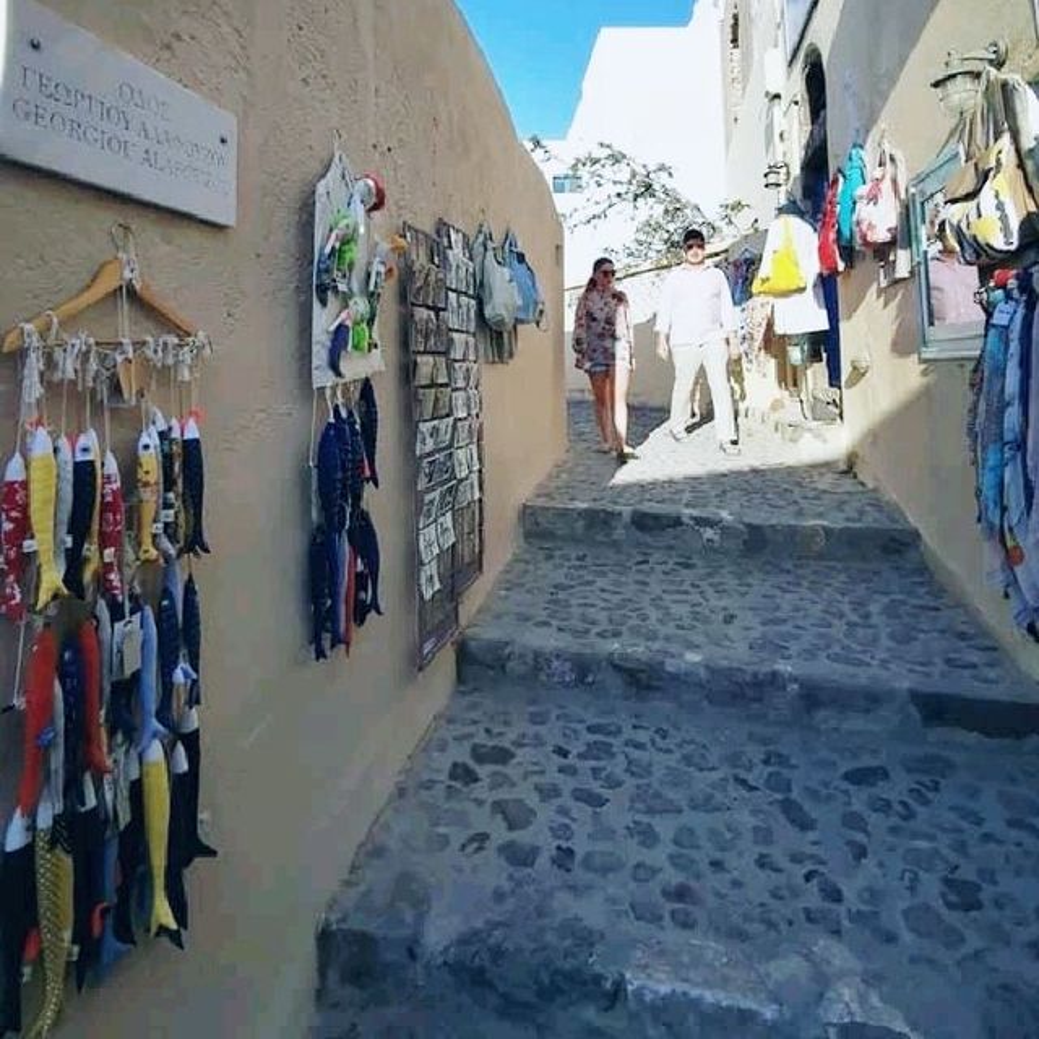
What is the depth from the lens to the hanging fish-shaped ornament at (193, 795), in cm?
110.3
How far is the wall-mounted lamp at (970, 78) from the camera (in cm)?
234.2
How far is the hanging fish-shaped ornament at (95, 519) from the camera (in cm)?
89.8
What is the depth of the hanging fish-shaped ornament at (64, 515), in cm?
85.5
